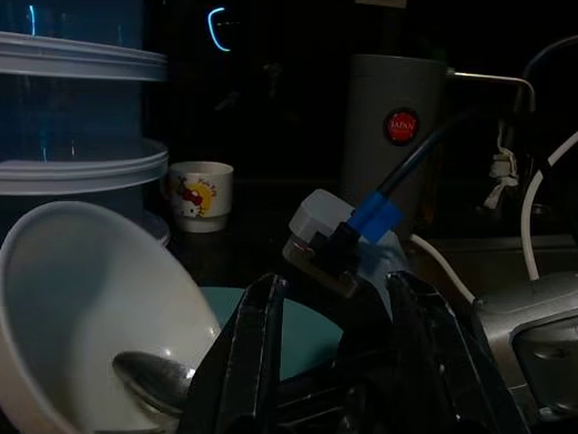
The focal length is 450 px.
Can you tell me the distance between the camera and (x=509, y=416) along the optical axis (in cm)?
6.6

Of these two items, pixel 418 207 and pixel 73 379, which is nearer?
pixel 73 379

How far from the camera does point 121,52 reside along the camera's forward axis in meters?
0.409

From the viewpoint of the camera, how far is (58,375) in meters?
0.237

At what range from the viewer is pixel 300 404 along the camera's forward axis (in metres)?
0.227

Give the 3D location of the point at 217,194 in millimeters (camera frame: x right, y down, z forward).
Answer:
(-92, -29, 588)

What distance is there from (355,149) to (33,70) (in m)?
0.375

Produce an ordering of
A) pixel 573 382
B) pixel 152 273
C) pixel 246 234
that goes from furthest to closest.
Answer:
pixel 246 234
pixel 152 273
pixel 573 382

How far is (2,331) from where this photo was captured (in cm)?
17.2

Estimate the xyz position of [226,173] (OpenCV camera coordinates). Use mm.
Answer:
(-81, -57, 593)

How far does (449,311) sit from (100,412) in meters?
0.218

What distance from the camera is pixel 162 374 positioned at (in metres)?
0.269

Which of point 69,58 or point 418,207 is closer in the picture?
point 69,58

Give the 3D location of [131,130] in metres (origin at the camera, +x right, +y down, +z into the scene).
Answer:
(-0.196, -0.108, 0.568)

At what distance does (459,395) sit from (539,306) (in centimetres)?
15.5

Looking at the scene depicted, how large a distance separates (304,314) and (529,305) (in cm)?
21.0

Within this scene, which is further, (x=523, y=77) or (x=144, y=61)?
(x=523, y=77)

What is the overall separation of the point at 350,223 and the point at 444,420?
4.87 inches

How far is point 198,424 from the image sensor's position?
0.227ft

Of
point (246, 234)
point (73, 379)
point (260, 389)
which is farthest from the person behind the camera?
point (246, 234)

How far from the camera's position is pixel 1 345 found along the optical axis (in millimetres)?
172

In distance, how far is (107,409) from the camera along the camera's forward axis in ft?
0.799

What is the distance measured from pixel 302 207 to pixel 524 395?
131 mm
